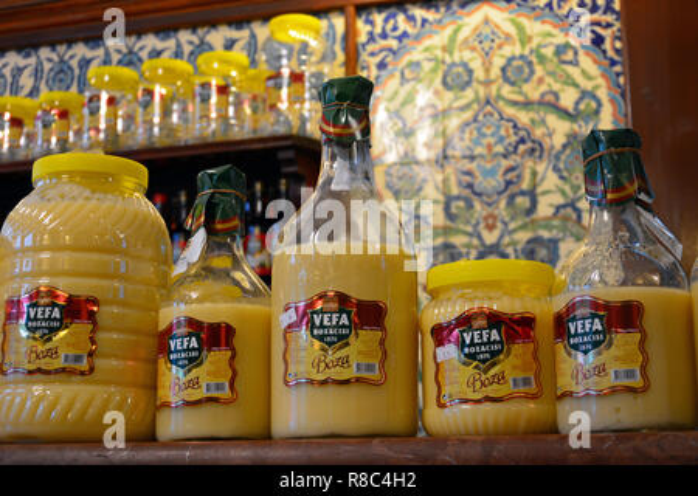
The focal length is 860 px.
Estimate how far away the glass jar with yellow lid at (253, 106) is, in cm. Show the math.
Edges: (253, 68), (253, 136)
True span ≈ 18.6 cm
Apparent span = 136 - 68 = 68 px
Depth = focal length × true span / apparent span = 860 × 18.6 / 68 = 235.2 cm
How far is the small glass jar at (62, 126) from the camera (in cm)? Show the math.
Edges: (58, 90), (58, 152)
True span ≈ 18.2 cm
Apparent span = 152 - 90 = 62 px
Depth = focal length × true span / apparent span = 860 × 18.2 / 62 = 252.5 cm
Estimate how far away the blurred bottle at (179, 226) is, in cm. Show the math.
Edges: (177, 191), (176, 261)
True span ≈ 19.9 cm
Apparent span = √((177 - 176)² + (261 - 191)²) = 70 px
Depth = focal length × true span / apparent span = 860 × 19.9 / 70 = 244.5 cm
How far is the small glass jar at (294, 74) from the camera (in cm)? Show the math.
Edges: (297, 13), (291, 133)
True span ≈ 33.7 cm
Apparent span = √((297 - 291)² + (133 - 13)²) = 120 px
Depth = focal length × true span / apparent span = 860 × 33.7 / 120 = 241.5 cm
